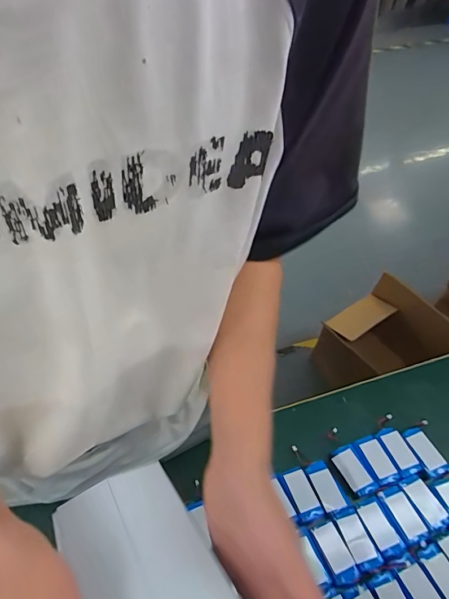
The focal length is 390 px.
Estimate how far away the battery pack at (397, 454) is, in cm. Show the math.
Endpoints: (384, 428), (415, 474)
Real span ≈ 8.2 cm
Span in the image = √((415 - 384)² + (474 - 428)²) = 55 px
Depth = focal length × real span / span in the image = 390 × 8.2 / 55 = 58.1 cm
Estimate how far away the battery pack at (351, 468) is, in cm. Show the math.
Endpoints: (338, 448), (368, 494)
Real span ≈ 8.0 cm
Span in the image = √((368 - 338)² + (494 - 448)²) = 55 px
Depth = focal length × real span / span in the image = 390 × 8.0 / 55 = 56.7 cm
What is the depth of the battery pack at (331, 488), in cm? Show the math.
Endpoints: (312, 463), (341, 513)
Real span ≈ 8.2 cm
Span in the image = √((341 - 312)² + (513 - 463)²) = 58 px
Depth = focal length × real span / span in the image = 390 × 8.2 / 58 = 55.1 cm
